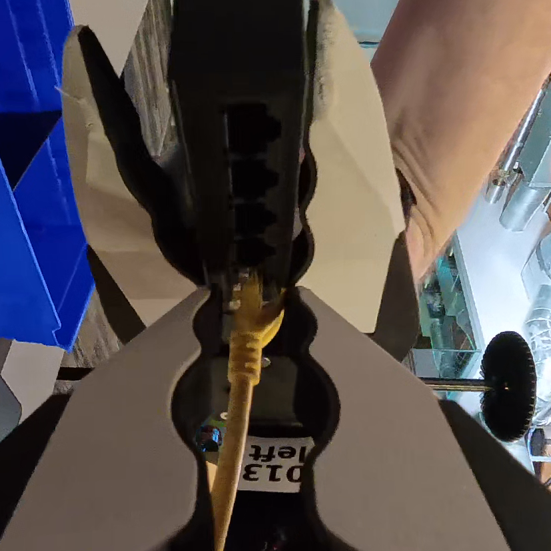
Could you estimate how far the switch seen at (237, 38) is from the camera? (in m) It's roughly 0.102 metres from the lens.
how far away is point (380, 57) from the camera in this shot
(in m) The depth is 0.258 metres.
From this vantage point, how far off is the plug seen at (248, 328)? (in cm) Looks like 14.1 centimetres.
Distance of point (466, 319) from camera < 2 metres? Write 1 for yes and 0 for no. 0
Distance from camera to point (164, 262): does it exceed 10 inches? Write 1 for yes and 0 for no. 0
